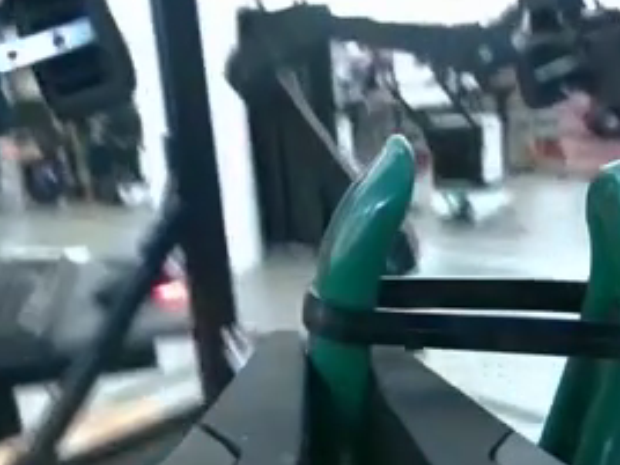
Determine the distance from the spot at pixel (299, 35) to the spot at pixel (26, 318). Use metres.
Straight line: 0.454 metres.
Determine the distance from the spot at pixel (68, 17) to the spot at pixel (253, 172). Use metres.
Straight line: 4.545 metres.
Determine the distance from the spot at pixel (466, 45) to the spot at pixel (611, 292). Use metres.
Straight line: 0.711 metres.
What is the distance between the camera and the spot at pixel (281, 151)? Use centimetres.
Looks like 477.6 centimetres.
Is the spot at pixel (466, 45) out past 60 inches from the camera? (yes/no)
no
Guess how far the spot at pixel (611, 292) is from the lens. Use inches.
The spot at pixel (611, 292) sits about 3.8 inches away.
